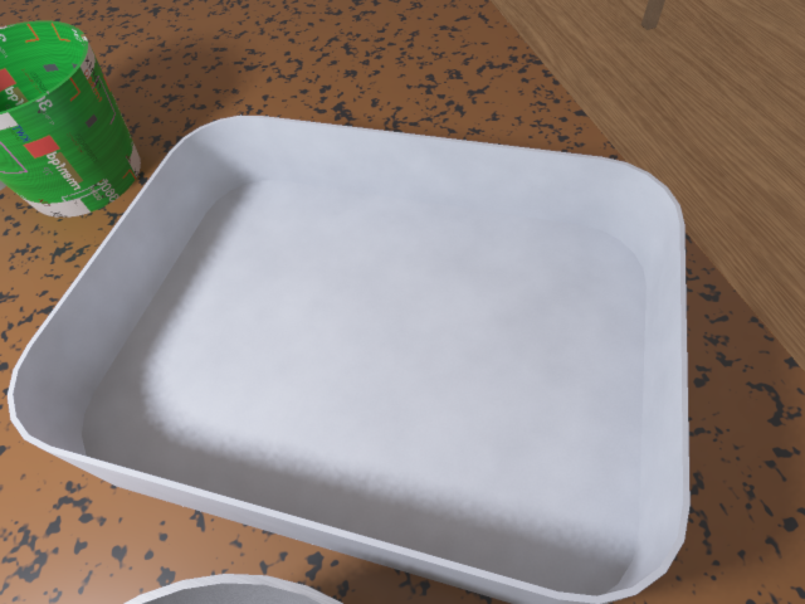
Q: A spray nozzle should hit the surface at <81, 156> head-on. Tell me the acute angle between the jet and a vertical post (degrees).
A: 83 degrees
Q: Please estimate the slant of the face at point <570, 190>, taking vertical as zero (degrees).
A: 0 degrees
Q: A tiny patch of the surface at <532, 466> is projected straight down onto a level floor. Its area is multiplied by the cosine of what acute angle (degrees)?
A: 0 degrees
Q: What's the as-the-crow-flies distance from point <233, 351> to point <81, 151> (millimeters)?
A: 181 millimeters
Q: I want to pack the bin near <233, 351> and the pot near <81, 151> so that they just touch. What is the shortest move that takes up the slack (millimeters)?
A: 67 millimeters
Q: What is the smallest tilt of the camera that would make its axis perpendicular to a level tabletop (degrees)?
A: 34 degrees
